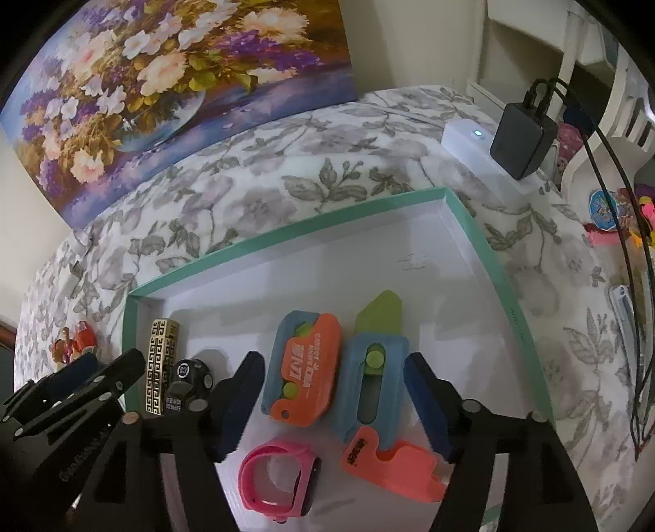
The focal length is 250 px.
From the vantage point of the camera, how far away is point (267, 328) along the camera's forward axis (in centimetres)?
17.3

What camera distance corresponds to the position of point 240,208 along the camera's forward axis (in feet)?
0.741

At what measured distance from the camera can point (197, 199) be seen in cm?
24.5

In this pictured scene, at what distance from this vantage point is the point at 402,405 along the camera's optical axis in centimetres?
14.2

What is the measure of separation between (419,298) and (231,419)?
13.9cm

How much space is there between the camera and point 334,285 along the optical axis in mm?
179

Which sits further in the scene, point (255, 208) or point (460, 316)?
point (255, 208)

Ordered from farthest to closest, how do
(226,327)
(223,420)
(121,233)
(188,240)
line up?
(121,233), (188,240), (226,327), (223,420)

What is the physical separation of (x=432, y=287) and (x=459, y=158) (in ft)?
0.519

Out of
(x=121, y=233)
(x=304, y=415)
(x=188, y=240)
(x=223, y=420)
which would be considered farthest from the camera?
(x=121, y=233)

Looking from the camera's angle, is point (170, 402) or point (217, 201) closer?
point (170, 402)

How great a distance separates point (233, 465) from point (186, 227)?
228mm

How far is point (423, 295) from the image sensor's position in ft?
0.548

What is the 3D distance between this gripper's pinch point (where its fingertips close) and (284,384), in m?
0.036

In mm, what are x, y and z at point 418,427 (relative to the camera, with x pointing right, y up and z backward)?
(55, -88, -135)

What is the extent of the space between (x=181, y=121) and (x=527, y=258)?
1.439 ft

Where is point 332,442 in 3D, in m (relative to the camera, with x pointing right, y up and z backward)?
(0.000, -0.098, -0.138)

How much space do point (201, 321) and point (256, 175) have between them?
161 mm

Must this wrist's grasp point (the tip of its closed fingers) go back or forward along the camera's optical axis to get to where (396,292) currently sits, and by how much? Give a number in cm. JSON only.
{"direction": "forward", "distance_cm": 4.1}

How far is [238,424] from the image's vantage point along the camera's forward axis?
3.02 inches

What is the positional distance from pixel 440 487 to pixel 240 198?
0.289 metres

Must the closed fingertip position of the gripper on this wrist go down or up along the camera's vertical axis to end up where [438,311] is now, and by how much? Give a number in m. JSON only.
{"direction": "up", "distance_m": 0.021}

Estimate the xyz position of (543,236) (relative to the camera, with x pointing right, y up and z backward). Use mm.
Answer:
(203, 50, -174)

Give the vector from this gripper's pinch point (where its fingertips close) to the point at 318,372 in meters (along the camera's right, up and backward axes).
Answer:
(-0.009, -0.011, -0.007)

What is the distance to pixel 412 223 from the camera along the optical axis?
0.189 m

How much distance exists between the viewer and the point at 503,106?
0.260m

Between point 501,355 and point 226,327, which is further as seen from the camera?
point 226,327
